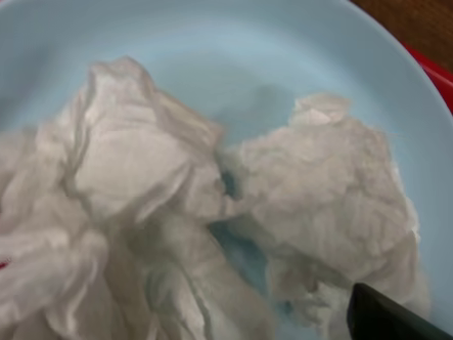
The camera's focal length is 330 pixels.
the pale blue plate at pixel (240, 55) sideways distance from gripper: 1 centimetre to the right
axial distance tip to the white tissue at pixel (328, 220): 1 centimetre
tool-frame planar fingertip move to the white tissue at pixel (328, 220): 4 centimetres to the right; 2 centimetres up
the pale blue plate distance to camera: 11 centimetres
